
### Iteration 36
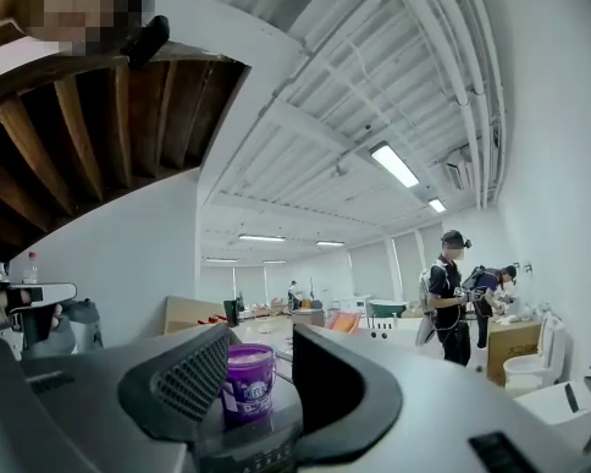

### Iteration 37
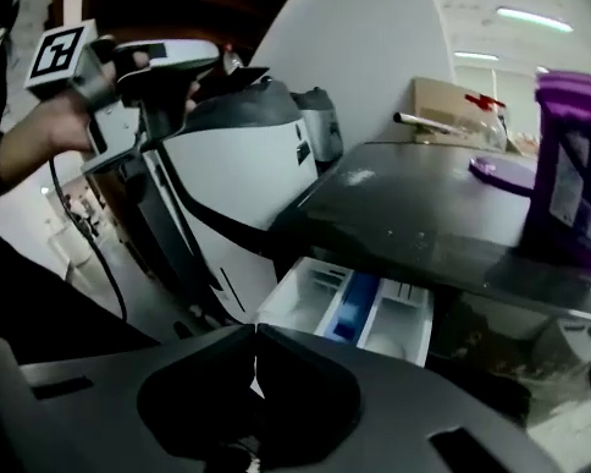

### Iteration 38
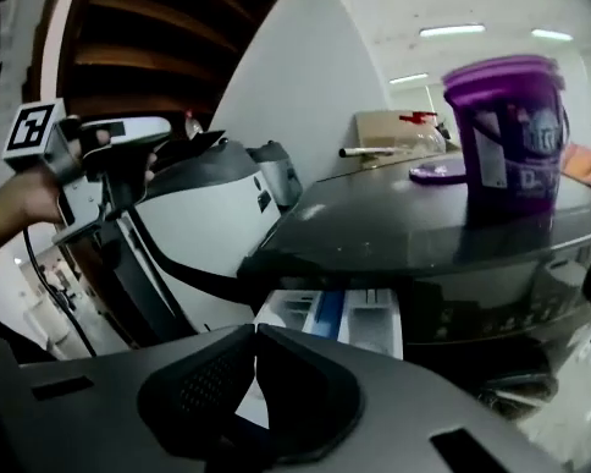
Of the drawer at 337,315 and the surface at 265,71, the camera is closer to the drawer at 337,315.
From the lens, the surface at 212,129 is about 1.4 meters away.
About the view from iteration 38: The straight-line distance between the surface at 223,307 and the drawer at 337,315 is 0.4 meters.
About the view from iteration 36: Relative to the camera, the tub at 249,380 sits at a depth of 0.3 meters.
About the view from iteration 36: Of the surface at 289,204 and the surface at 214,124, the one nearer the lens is the surface at 214,124.
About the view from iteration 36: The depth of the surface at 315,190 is 3.0 meters.
